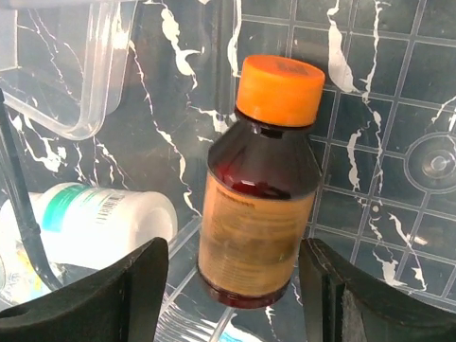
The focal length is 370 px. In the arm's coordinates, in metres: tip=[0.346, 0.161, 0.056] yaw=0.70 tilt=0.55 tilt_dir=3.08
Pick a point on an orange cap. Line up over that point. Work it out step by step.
Orange cap: pixel (279, 91)
Spot straight below the gripper: (233, 244)
Gap right in the picture: about 0.013 m
Gap up in the picture: about 0.060 m
Picture right, in the arm's axes = (cos(yaw), sin(yaw)) = (cos(0.70), sin(0.70)) = (0.765, 0.644)
Picture up, in the arm's axes = (-sin(yaw), cos(yaw)) = (-0.644, 0.765)
Move = gap right * picture right + gap up * picture up = 0.013 * (0.765, 0.644) + 0.060 * (-0.644, 0.765) = (-0.029, 0.054) m
New position = tip + move = (0.346, 0.161) + (-0.029, 0.054) = (0.317, 0.215) m
Length of the move = sqrt((-0.029)^2 + 0.054^2) = 0.061 m
Already lined up (within 0.02 m)? 0.061 >= 0.02, so no
